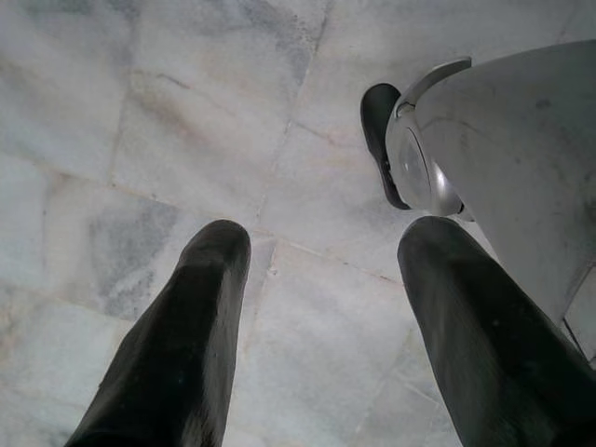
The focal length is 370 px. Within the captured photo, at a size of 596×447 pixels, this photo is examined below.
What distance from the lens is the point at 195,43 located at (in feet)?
1.842

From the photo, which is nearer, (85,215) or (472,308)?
(472,308)

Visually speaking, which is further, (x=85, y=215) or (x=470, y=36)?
(x=85, y=215)

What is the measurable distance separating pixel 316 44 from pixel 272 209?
25.7 cm

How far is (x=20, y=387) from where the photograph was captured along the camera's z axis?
0.774 m

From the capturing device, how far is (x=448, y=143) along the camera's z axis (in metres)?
0.198

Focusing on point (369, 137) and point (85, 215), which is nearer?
point (369, 137)

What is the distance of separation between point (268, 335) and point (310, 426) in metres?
0.201

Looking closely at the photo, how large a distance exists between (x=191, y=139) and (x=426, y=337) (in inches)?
22.32

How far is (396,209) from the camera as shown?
60.7 centimetres

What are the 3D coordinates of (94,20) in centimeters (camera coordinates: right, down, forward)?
(-31.0, -30.9, 56.9)

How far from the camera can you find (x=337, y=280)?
0.642m

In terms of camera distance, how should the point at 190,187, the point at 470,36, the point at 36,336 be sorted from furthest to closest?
the point at 36,336 → the point at 190,187 → the point at 470,36

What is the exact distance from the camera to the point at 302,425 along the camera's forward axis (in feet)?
2.345

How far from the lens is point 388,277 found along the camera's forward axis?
2.072ft

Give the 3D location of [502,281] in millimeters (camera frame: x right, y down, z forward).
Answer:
(38, 11, 71)

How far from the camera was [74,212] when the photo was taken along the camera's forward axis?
2.139ft

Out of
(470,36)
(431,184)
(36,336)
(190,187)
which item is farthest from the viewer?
(36,336)

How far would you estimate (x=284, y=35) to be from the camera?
1.794 feet

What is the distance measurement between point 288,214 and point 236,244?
1.723 feet

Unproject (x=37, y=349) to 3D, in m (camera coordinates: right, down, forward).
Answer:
(-0.511, 0.246, 0.732)

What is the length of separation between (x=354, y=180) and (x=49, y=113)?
0.510 metres

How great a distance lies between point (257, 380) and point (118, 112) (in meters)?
0.526
